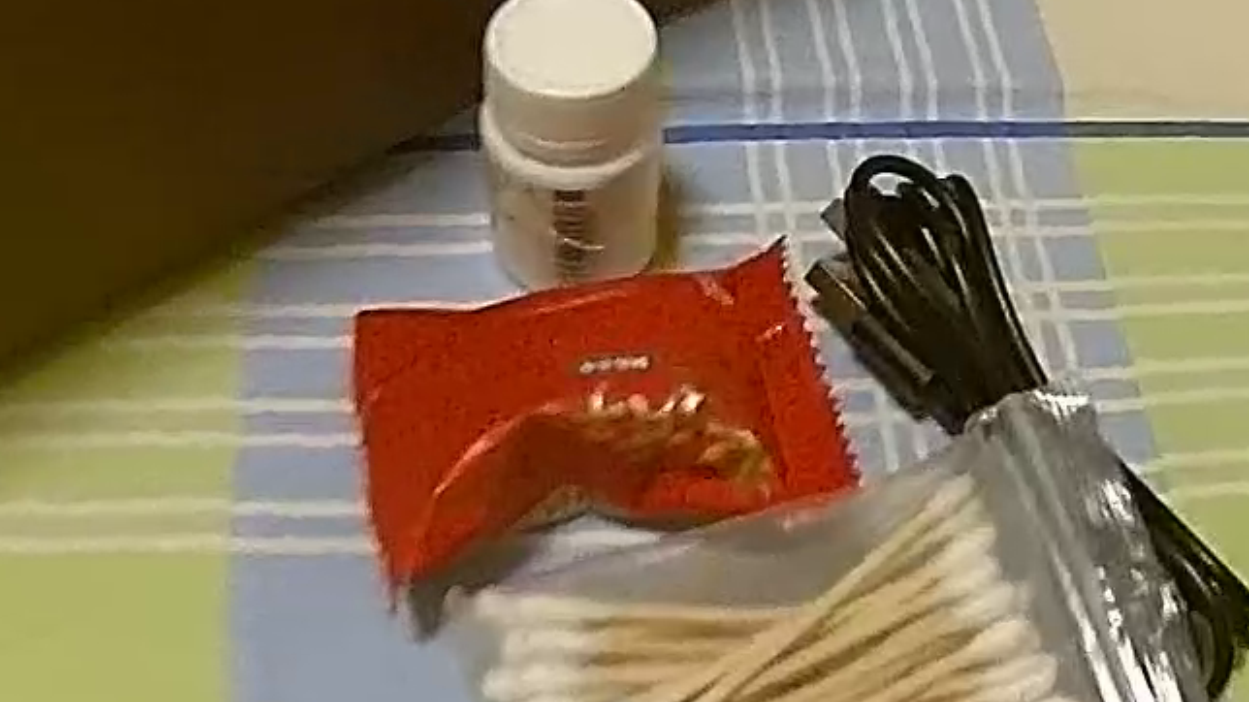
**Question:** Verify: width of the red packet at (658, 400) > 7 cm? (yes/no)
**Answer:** no

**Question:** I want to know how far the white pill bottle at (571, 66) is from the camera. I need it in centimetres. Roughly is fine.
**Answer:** about 20 cm

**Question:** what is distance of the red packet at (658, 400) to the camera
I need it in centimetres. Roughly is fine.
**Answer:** about 19 cm

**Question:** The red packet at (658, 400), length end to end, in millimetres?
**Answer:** about 65 mm

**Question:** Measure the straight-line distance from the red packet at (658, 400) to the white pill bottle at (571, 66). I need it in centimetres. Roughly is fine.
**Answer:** about 5 cm

